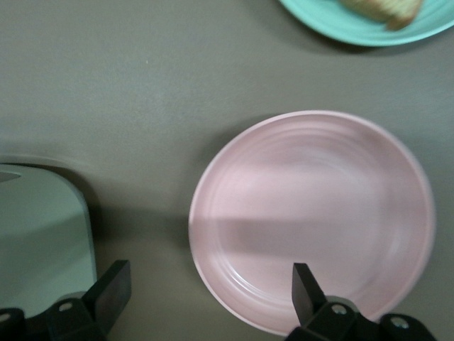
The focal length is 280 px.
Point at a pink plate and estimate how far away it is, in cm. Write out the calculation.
Pixel: (313, 221)
Edges: (189, 241), (433, 199)
Span in the image = sqrt((433 - 189)^2 + (241 - 199)^2) = 248 px
Physical span ≈ 21.2 cm
Distance = focal length * physical span / span in the image = 280 * 21.2 / 248 = 23.9 cm
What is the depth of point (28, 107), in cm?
23.7
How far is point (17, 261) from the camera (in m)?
0.212
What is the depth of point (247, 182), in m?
0.241
